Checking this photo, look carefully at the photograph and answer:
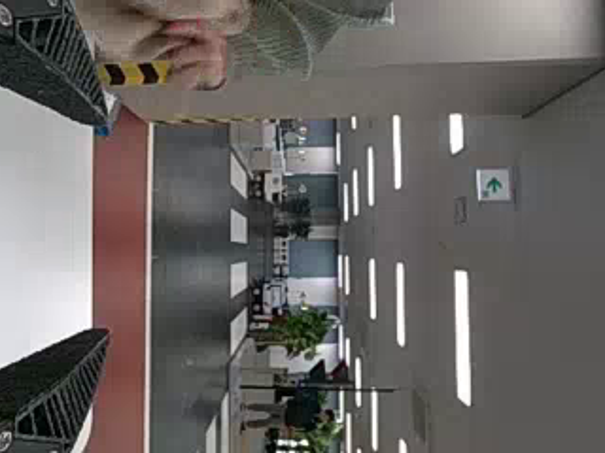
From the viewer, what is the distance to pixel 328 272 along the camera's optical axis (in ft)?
31.80

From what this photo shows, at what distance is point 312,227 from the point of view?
385.65 inches

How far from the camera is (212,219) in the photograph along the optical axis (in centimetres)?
535.9

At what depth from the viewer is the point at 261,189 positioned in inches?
378.80

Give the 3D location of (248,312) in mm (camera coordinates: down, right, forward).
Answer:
(1838, -1168, 8721)

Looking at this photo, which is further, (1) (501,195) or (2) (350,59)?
(1) (501,195)

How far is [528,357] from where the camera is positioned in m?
2.94

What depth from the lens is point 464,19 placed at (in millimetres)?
2164

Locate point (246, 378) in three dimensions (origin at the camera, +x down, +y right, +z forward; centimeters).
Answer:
(254.7, -94.5, 681.2)

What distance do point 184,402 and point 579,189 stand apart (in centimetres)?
365.5

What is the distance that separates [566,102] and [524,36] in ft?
2.01

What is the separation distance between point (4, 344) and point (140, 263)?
261.7 cm

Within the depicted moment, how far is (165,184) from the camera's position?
11.332 feet

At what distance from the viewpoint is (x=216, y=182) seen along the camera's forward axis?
5575mm

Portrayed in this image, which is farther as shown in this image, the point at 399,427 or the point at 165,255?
the point at 399,427

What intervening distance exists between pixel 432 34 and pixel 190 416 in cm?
397.0

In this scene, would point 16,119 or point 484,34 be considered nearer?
point 16,119
